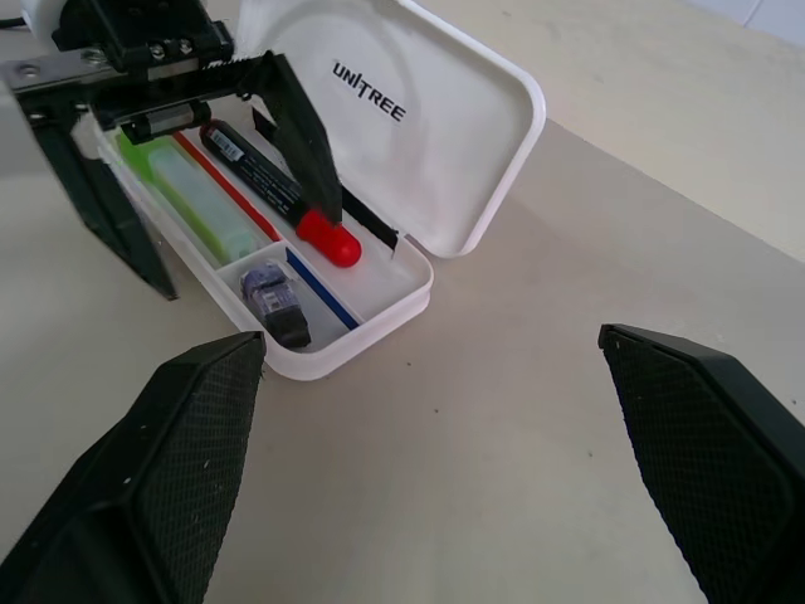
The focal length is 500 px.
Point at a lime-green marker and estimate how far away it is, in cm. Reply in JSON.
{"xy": [157, 162], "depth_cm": 24.4}
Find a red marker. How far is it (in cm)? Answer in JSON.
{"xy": [281, 191], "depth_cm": 25.2}
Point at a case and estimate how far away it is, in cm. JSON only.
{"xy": [434, 122], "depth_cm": 22.5}
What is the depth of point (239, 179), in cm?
27.4
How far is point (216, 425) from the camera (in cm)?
7.7
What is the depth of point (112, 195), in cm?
17.0
